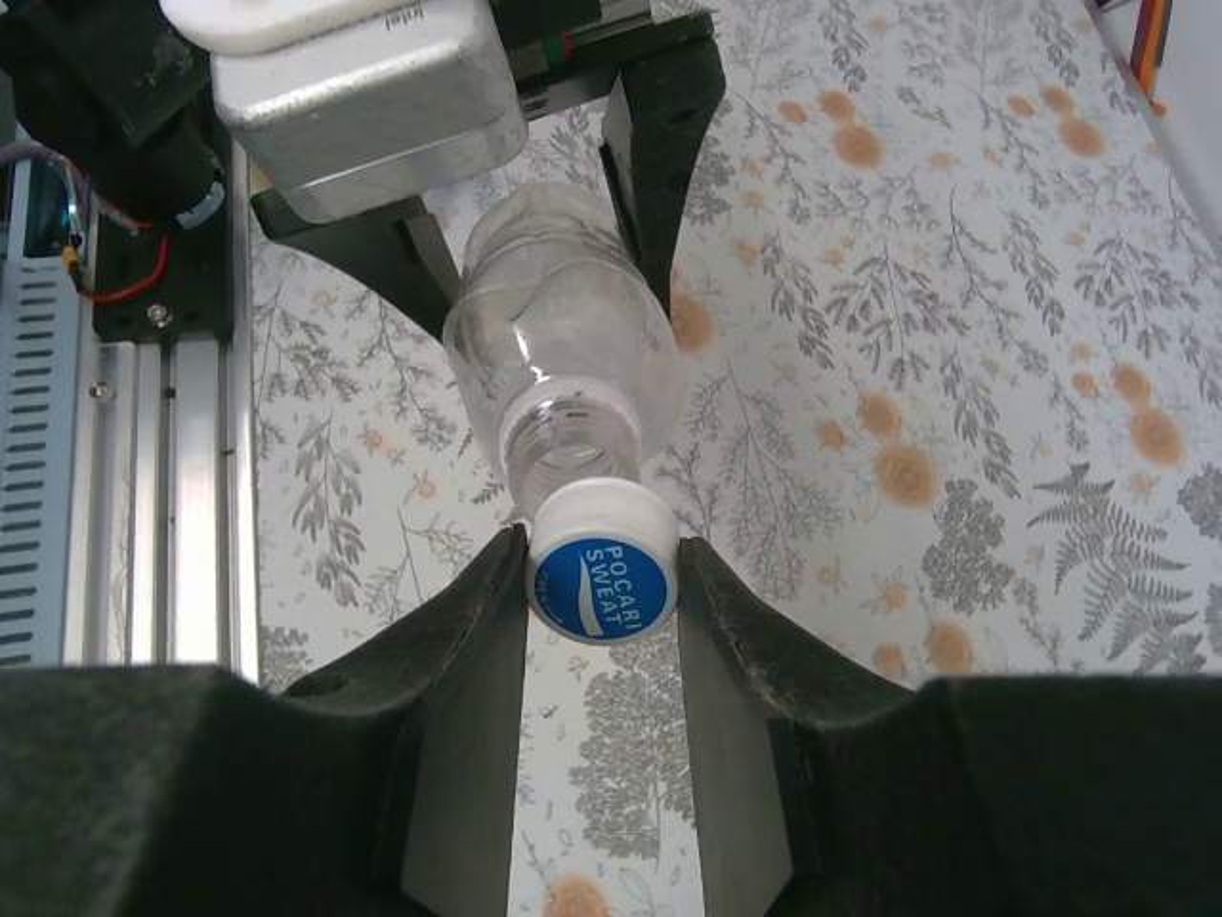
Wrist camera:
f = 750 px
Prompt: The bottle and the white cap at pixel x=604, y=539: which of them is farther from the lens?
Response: The bottle is further.

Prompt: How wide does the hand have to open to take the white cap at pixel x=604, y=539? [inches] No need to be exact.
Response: 1 inch

